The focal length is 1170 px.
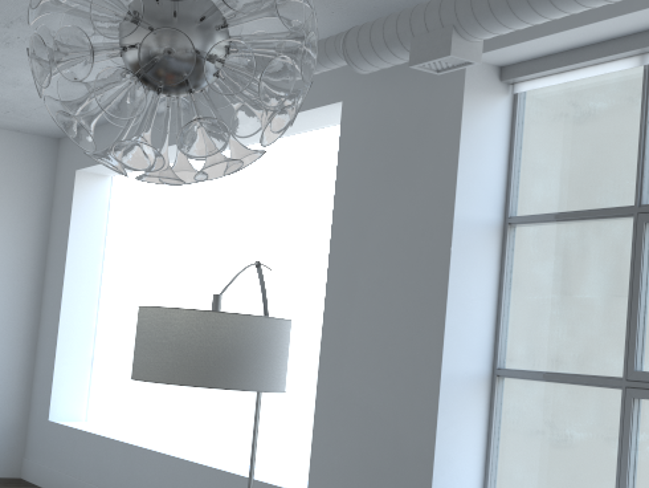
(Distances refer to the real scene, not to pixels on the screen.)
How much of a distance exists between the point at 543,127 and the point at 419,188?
394 inches

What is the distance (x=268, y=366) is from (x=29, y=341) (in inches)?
331

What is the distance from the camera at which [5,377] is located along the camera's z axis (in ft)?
36.1

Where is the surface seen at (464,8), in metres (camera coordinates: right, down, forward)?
(0.57, -0.96, 4.78)

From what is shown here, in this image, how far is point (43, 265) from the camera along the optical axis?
11206 millimetres

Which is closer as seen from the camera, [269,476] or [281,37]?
[281,37]

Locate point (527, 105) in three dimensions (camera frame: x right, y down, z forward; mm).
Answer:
(2691, -1831, 15521)

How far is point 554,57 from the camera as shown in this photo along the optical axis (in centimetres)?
568

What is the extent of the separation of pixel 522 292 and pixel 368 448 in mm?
8413

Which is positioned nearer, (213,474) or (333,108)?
(333,108)

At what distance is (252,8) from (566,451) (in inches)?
519

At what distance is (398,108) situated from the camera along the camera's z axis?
6.38m

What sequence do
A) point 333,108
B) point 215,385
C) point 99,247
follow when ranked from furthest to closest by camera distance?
point 99,247 > point 333,108 > point 215,385

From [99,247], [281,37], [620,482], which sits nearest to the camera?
[281,37]

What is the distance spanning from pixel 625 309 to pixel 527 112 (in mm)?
2895

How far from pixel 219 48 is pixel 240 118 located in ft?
1.39

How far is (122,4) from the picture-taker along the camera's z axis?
2.04 meters

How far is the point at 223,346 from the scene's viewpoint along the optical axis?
308cm

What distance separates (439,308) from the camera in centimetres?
584

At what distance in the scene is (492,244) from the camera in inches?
234

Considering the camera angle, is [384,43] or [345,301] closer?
[384,43]

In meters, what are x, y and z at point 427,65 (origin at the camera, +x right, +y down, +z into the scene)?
(0.45, -0.77, 5.09)

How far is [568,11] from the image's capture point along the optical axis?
438cm
